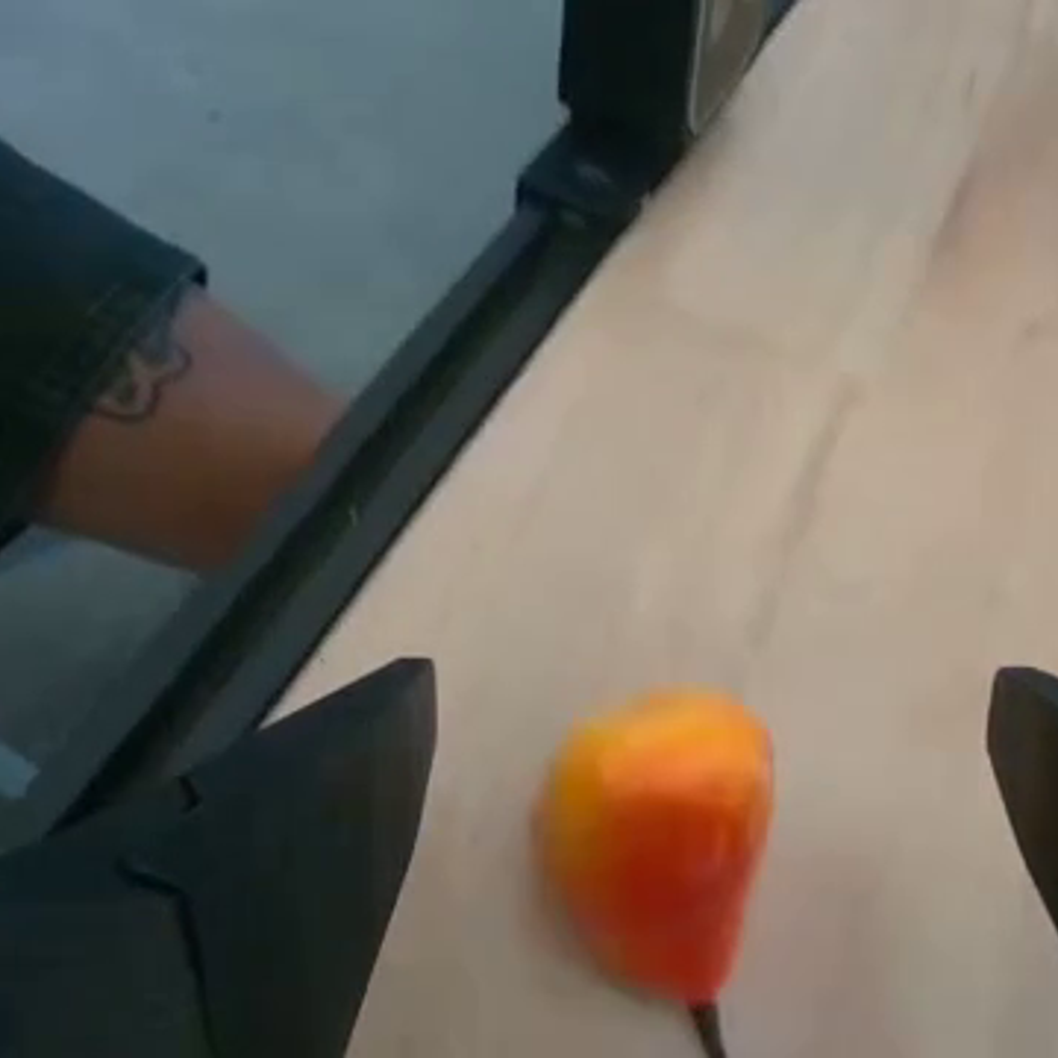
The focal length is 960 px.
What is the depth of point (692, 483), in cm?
15.9
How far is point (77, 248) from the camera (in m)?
0.474
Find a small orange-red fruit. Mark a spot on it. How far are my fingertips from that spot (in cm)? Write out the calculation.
Where the fingertips would meet: pixel (734, 696), depth: about 10.9 cm
Small orange-red fruit: pixel (656, 833), depth: about 10.2 cm
Forward = object depth - fingertip depth = 10.2 - 10.9 = -0.7 cm
Right of the fingertips: about -0.9 cm
Down from the fingertips: about 1.3 cm
Total distance = sqrt(forward^2 + right^2 + down^2) = sqrt((-0.7)^2 + (-0.9)^2 + 1.3^2) = 1.7 cm
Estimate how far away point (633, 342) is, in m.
0.174
